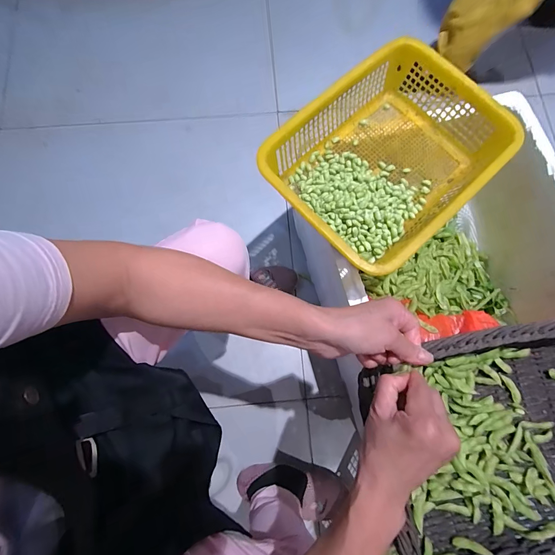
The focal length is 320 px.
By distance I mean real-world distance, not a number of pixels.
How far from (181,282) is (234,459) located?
585 mm

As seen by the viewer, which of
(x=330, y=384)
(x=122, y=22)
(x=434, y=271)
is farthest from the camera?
(x=122, y=22)

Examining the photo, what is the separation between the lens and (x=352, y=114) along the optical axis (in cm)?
59.3

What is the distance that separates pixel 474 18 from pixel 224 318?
0.998m

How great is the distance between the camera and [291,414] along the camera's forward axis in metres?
0.767

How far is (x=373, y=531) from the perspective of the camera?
27.6 centimetres

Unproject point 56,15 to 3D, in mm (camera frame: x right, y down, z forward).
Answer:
(-724, -856, 1058)

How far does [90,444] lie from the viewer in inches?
13.77

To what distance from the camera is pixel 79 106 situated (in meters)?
1.248

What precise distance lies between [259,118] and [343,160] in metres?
0.513

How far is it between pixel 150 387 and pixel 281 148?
15.80 inches

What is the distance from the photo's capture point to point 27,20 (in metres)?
1.061

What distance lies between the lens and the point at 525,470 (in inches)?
17.26

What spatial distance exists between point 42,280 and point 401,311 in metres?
0.314

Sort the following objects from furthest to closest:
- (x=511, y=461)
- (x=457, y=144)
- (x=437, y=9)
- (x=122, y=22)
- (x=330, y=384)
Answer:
(x=437, y=9)
(x=122, y=22)
(x=330, y=384)
(x=457, y=144)
(x=511, y=461)

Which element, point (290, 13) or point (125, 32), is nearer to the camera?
point (125, 32)

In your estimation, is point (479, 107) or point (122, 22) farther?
point (122, 22)

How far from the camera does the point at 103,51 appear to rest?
1.163 meters

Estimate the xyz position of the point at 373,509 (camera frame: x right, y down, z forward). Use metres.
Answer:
(0.082, 0.200, 0.279)

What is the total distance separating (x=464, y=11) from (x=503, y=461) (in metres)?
1.022

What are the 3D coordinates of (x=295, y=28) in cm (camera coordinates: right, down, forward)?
(7.3, -103.5, 134.3)

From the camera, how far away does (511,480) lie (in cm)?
44.1

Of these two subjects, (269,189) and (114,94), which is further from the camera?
(114,94)
